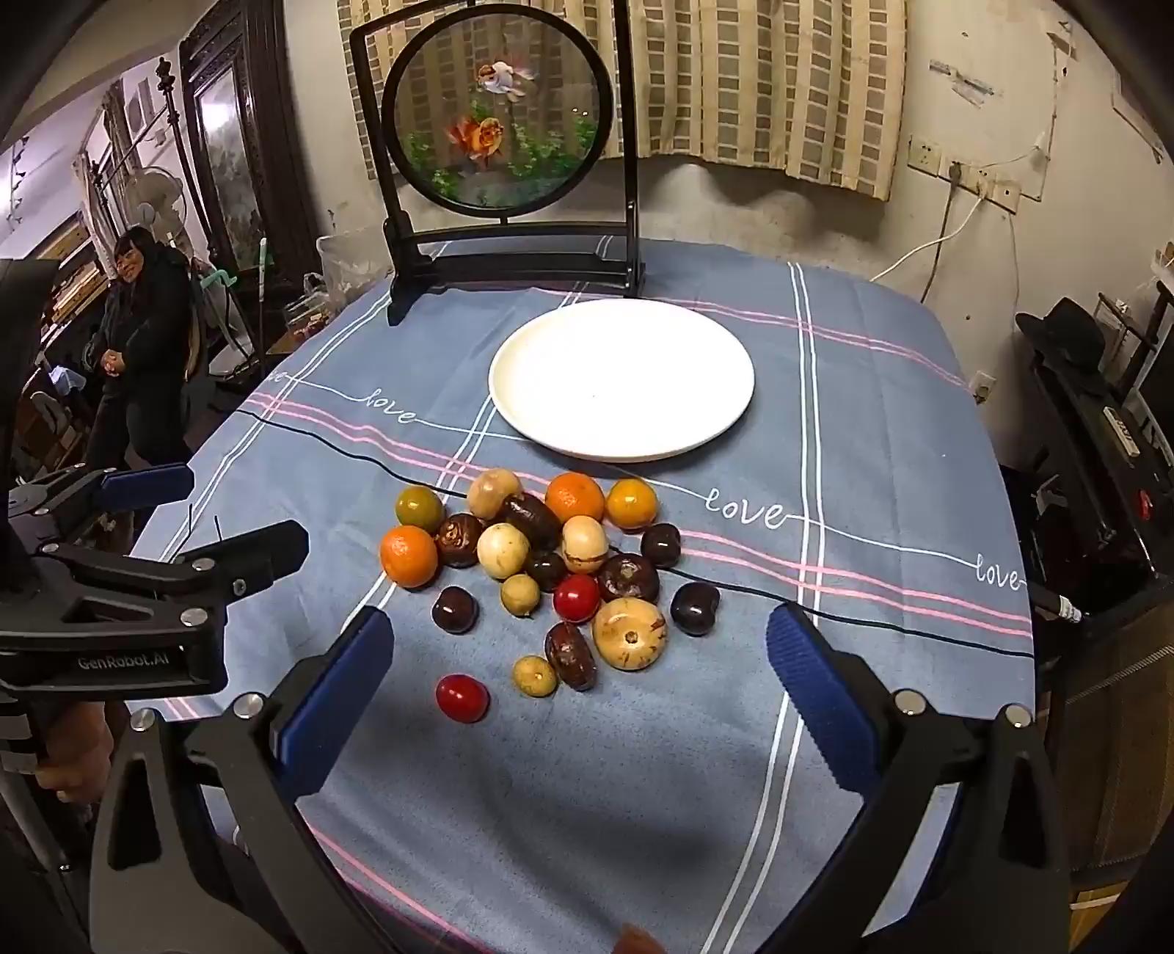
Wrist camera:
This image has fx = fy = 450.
Ignoring perspective, the bigger of the red fruit at pixel [462, 697] and the brown round fruit at pixel [629, 630] is the brown round fruit.
camera-frame move from the brown round fruit at pixel [629, 630] to the red fruit at pixel [462, 697]: 0.101 m left, 0.041 m down and 0.015 m back
the depth move for the red fruit at pixel [462, 697] to reach the white plate at pixel [605, 379], relative to the camera, is farther
Toward the brown round fruit at pixel [629, 630], the white plate at pixel [605, 379] must move in the image in this vertical direction: down.
